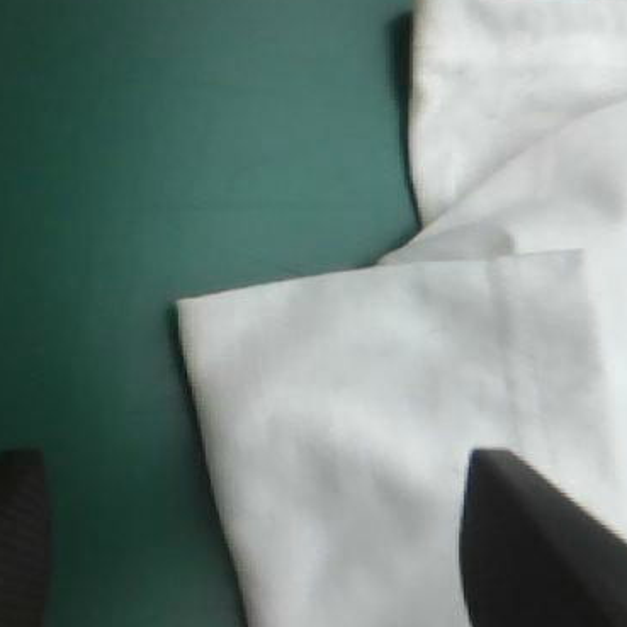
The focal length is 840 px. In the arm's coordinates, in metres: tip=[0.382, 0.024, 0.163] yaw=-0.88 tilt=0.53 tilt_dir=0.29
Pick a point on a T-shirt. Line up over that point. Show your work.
T-shirt: at (398, 432)
Where the gripper would land: (186, 465)
Error right in the picture: about 0.051 m
Error up in the picture: about 0.006 m
Picture right, in the arm's axes = (cos(yaw), sin(yaw)) = (cos(-0.88), sin(-0.88)) = (0.637, -0.771)
Picture up, in the arm's axes = (-sin(yaw), cos(yaw)) = (0.771, 0.637)
Move = error right * picture right + error up * picture up = 0.051 * (0.637, -0.771) + 0.006 * (0.771, 0.637) = (0.037, -0.035) m
Target = tip + move = (0.382, 0.024) + (0.037, -0.035) = (0.419, -0.011) m
Distance to move = sqrt(0.037^2 + (-0.035)^2) = 0.051 m
Lined up before the move (within 0.02 m)? 0.051 >= 0.02, so no
